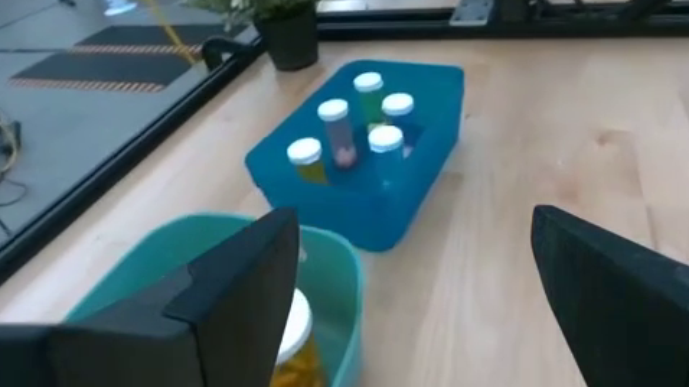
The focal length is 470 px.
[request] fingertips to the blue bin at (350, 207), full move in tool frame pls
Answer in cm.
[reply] 3 centimeters left / 9 centimeters down / 19 centimeters forward
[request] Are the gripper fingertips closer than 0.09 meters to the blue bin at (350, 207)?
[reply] nope
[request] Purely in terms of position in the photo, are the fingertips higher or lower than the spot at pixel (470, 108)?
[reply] lower
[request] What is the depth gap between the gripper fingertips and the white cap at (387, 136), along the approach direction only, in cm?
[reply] 25 centimeters
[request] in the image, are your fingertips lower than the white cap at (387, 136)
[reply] yep
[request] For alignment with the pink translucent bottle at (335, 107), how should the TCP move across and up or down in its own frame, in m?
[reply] 0.05 meters left / 0.05 meters down
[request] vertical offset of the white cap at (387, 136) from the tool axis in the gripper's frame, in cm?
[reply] 6 centimeters down
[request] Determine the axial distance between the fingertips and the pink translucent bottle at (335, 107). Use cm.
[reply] 30 centimeters
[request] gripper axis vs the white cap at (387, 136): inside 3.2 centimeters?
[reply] nope
